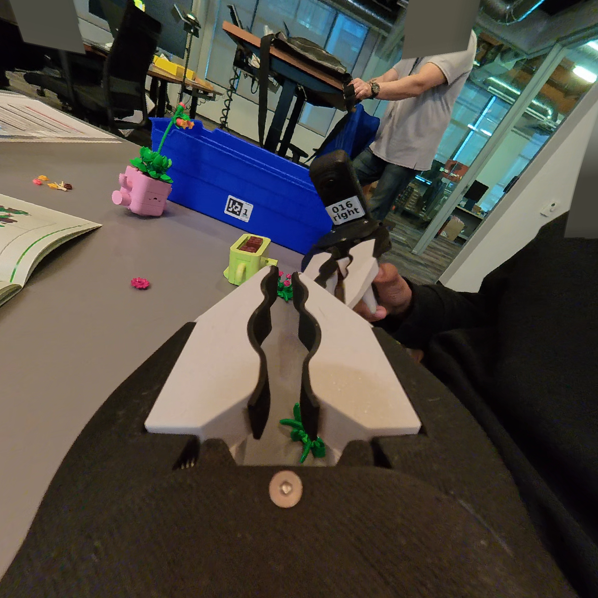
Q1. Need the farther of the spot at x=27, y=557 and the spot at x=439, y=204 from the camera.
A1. the spot at x=439, y=204

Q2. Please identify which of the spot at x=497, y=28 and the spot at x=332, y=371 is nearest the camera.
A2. the spot at x=332, y=371

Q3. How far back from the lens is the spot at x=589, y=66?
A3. 2.98 m

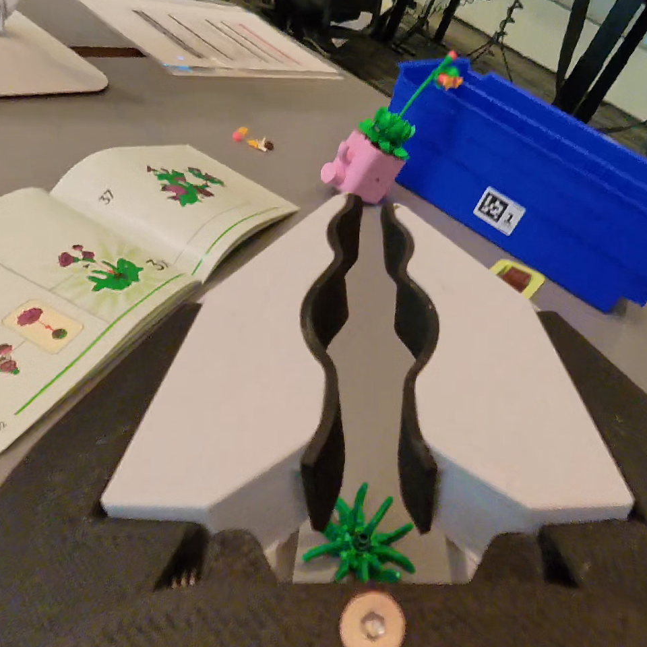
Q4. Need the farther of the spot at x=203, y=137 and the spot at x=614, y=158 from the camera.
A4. the spot at x=614, y=158

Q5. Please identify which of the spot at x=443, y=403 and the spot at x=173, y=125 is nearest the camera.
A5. the spot at x=443, y=403

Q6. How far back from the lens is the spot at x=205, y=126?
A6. 0.46 m

